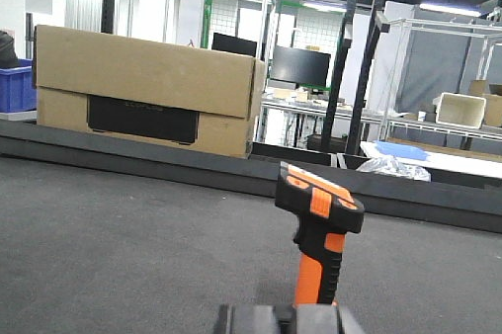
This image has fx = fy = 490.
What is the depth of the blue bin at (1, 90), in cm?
170.9
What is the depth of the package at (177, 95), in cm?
107.8
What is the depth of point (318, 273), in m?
0.525
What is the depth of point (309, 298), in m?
0.529
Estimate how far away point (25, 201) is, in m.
0.847
